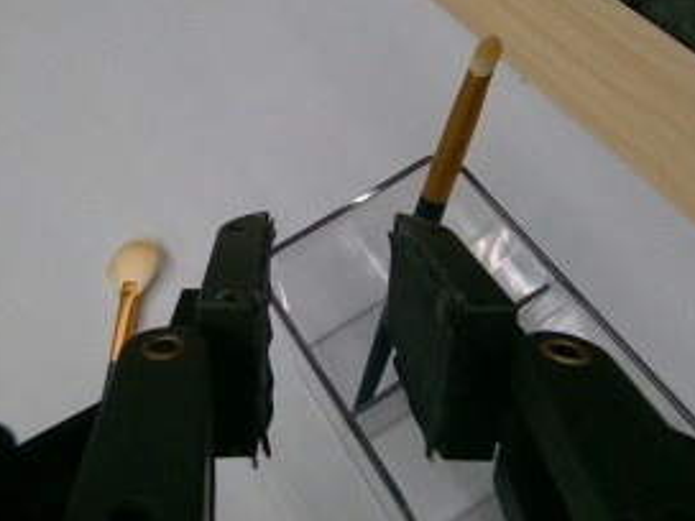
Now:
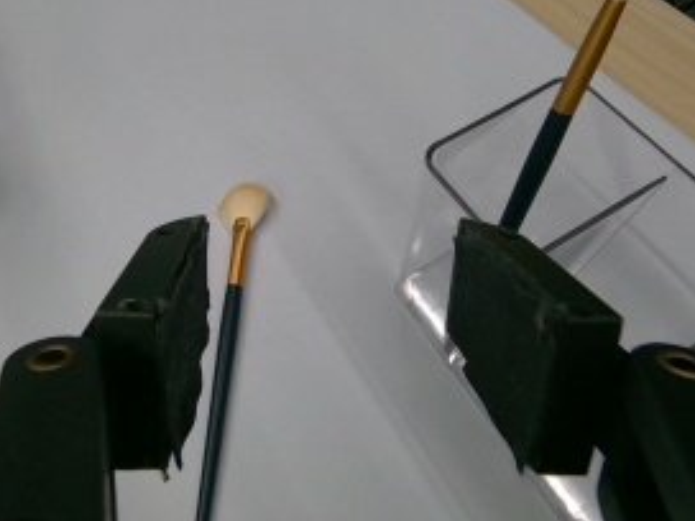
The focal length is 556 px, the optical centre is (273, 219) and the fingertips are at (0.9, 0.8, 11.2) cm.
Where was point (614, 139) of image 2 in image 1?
[488, 234]
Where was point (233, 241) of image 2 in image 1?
[120, 308]
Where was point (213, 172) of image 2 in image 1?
[100, 241]
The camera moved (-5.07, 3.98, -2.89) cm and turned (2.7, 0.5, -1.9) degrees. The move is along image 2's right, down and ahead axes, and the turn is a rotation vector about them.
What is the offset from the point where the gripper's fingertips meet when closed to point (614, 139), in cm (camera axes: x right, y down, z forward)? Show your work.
Match in image 1: (488, 234)
Lens distortion: small
Corrected for the turn = (488, 234) rotated by (-2.7, -0.5, 1.9) degrees = (482, 267)
Shift in x = 482 - 614 = -132 px
Pixels from centre = 482 - 273 = 209 px
Depth = (focal length * move right - pixels from centre * move ahead) / shift = (556 * (-5.07) - 209 * (-2.89)) / (-132) = (-2818.92 - (-604.01)) / (-132) = -2214.91 / (-132) = 16.8 cm
Right of the camera = (x - centre x) * depth / focal length = (614 - 273) * 16.8 / 556 = 10.3 cm
Down from the camera = (y - centre y) * depth / focal length = (139 - 219) * 16.8 / 556 = -2.4 cm
Offset = (right, down, depth) - fingertips = (10.3, -2.4, 16.8) - (0.9, 0.8, 11.2) = (9.4, -3.2, 5.6) cm
Between the fingers? no
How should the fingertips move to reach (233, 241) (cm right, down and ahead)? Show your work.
Match in image 1: (120, 308)
Lens distortion: small
Corrected for the turn = (120, 308) rotated by (-2.7, -0.5, 1.9) degrees = (110, 330)
Shift in x = 110 - 233 = -123 px
Pixels from centre = 110 - 273 = -163 px
Depth = (focal length * move right - pixels from centre * move ahead) / shift = (556 * (-5.07) - (-163) * (-2.89)) / (-123) = (-2818.92 - 471.07) / (-123) = -3289.99 / (-123) = 26.7 cm
Right of the camera = (x - centre x) * depth / focal length = (233 - 273) * 26.7 / 556 = -1.9 cm
Down from the camera = (y - centre y) * depth / focal length = (241 - 219) * 26.7 / 556 = 1.1 cm
Offset = (right, down, depth) - fingertips = (-1.9, 1.1, 26.7) - (0.9, 0.8, 11.2) = (-2.8, 0.3, 15.5) cm
Between the fingers? no
